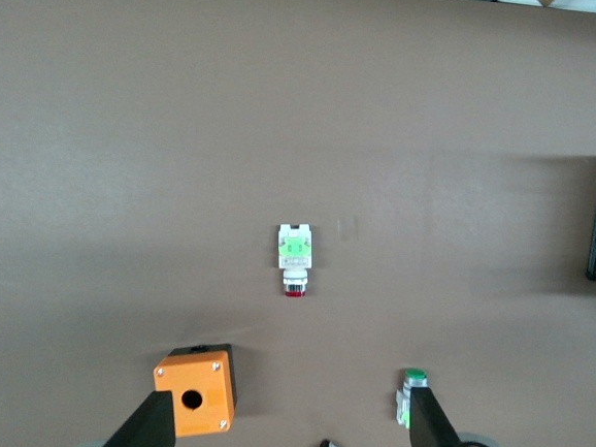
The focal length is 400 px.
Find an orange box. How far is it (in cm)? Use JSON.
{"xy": [198, 372], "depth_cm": 41.5}
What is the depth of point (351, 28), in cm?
46.0
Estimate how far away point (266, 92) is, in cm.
45.8
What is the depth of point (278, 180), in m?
0.467
